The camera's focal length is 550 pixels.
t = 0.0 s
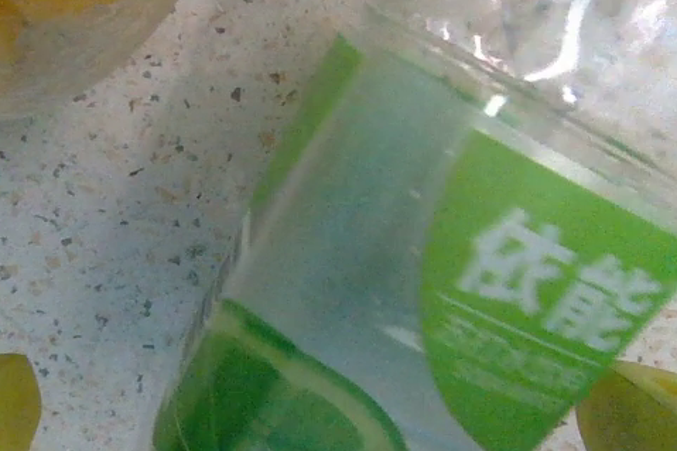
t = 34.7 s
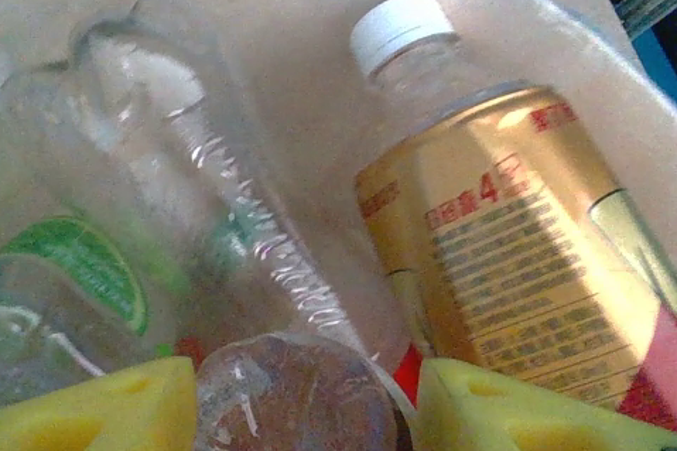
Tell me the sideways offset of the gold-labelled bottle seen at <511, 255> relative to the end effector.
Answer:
right by 0.047 metres
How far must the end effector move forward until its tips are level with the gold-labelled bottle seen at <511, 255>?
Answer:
about 0.039 metres
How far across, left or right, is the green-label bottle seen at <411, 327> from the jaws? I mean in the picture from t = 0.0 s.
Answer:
right by 0.013 metres
